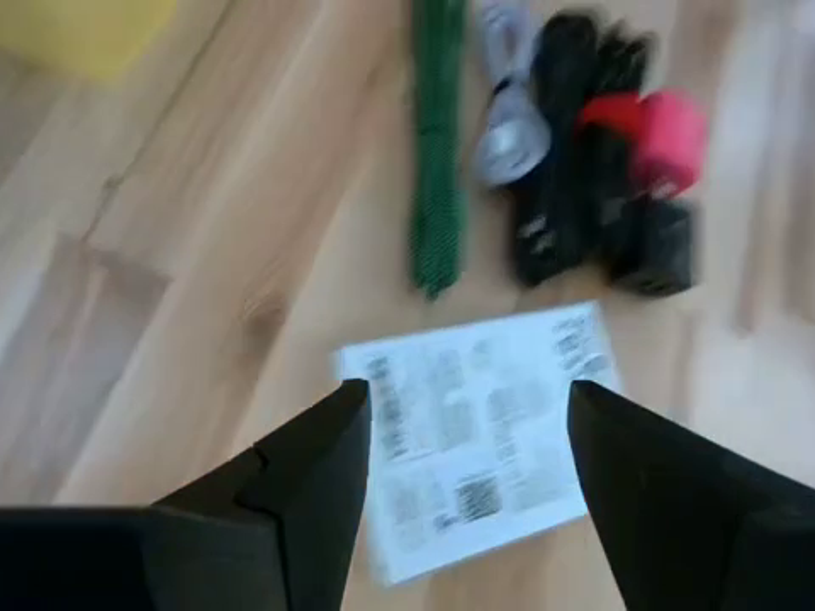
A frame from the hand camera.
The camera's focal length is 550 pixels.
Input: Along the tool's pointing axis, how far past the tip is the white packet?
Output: 3.4 inches
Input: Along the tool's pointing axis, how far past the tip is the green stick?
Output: 5.9 inches
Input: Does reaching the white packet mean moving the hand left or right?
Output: right
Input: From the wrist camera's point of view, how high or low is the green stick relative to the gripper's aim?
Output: 1.6 inches up
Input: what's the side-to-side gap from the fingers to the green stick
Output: 0.2 inches left
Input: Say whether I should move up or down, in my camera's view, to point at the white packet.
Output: down
